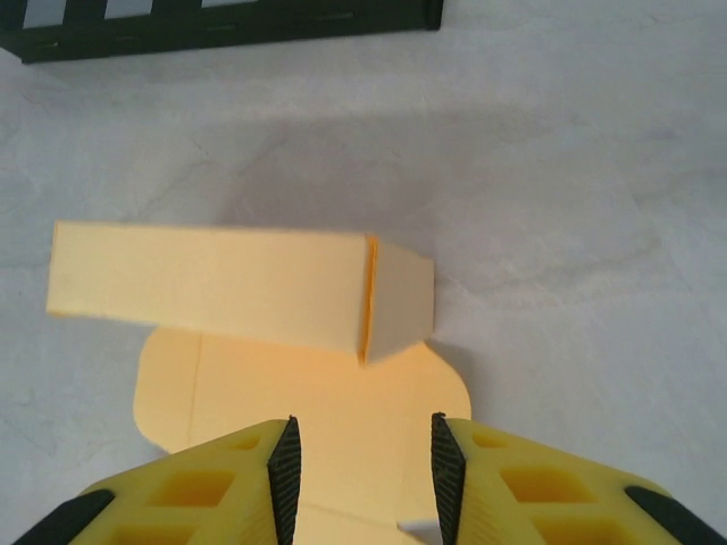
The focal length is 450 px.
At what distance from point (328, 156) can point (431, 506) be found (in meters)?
0.204

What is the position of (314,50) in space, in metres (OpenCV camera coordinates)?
(-0.028, -0.144, 0.285)

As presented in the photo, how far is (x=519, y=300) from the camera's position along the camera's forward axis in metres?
0.228

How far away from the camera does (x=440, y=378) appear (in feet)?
0.771

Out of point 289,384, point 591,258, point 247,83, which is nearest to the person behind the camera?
point 591,258

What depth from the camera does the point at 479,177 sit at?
0.242m

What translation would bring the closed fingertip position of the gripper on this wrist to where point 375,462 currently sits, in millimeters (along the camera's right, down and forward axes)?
(8, 67, 148)

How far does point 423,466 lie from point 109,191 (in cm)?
28.9

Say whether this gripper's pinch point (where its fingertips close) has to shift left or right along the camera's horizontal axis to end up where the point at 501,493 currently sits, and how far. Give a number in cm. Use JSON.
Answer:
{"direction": "right", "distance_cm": 1.8}

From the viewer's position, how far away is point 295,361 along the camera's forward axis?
0.863 feet

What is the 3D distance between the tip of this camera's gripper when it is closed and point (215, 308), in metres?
0.090

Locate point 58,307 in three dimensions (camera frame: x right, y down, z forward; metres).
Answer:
(-0.128, 0.014, 0.188)

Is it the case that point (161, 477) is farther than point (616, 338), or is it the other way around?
point (616, 338)

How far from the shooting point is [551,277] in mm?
224

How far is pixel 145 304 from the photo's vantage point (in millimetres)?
173

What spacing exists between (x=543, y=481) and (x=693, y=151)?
212 mm

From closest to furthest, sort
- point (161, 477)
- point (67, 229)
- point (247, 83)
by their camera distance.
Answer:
point (161, 477) → point (67, 229) → point (247, 83)

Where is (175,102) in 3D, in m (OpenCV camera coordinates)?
(-0.131, -0.123, 0.319)

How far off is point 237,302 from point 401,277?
64 millimetres

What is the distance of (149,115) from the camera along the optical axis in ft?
1.069

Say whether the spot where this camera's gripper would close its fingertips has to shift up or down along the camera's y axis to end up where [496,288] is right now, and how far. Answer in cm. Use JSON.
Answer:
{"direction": "up", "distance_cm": 2.7}

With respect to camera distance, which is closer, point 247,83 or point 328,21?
point 328,21

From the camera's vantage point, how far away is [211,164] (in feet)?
0.990

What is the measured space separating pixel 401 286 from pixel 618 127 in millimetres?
144

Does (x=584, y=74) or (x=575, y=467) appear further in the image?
(x=584, y=74)

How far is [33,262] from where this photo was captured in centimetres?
34.8

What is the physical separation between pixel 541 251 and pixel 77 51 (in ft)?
1.204
